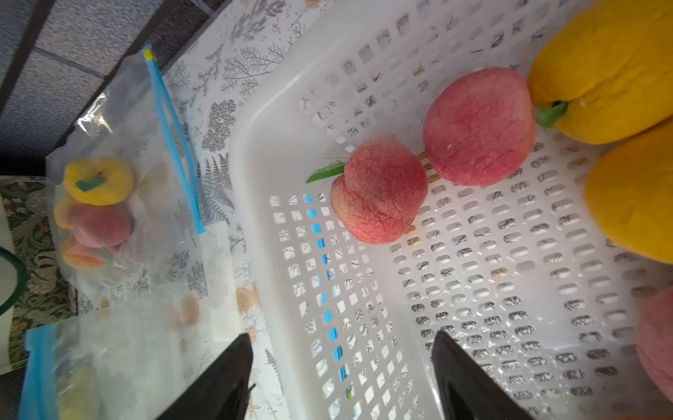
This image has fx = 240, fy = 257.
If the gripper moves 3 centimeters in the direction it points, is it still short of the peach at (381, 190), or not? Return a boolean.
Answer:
true
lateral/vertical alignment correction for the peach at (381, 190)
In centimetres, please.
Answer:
2.4 centimeters right / 3.5 centimeters up
